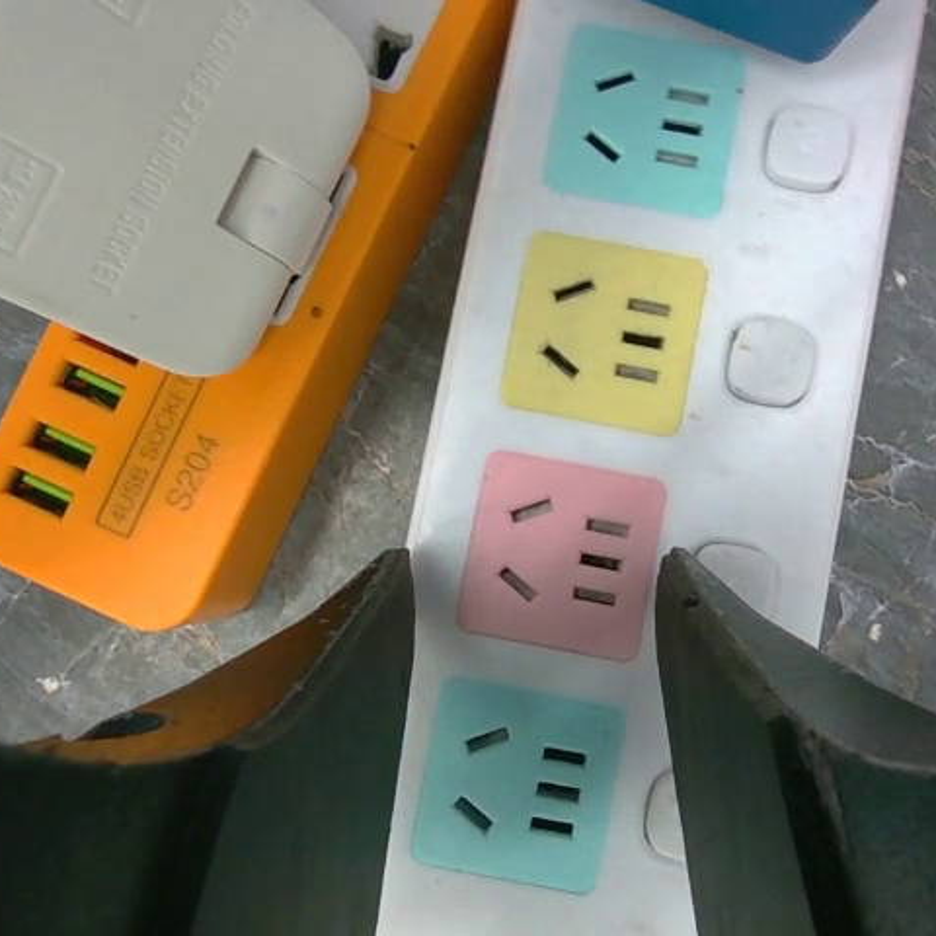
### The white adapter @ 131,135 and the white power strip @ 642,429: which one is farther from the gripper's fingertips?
white adapter

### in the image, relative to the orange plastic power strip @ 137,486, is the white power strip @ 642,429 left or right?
right

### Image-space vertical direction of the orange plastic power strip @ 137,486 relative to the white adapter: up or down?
down

